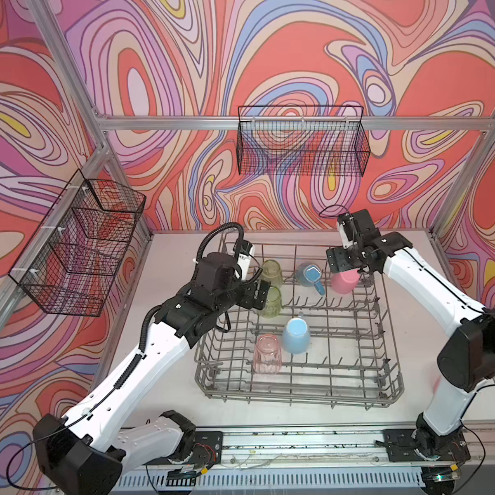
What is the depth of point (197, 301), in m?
0.553
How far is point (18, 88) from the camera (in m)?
0.659
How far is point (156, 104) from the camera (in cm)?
90.1
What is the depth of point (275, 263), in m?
0.964
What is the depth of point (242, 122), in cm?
90.2
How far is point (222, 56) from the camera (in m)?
0.818
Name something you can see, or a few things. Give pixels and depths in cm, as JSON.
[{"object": "clear pink glass cup", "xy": [267, 352], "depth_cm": 78.4}, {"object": "blue floral ceramic mug", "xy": [307, 274], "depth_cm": 89.8}]
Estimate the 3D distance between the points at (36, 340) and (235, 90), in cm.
83.0
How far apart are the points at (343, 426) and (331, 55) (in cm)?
99.5
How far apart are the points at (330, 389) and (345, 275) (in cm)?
32.5
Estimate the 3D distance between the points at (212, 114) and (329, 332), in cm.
75.6
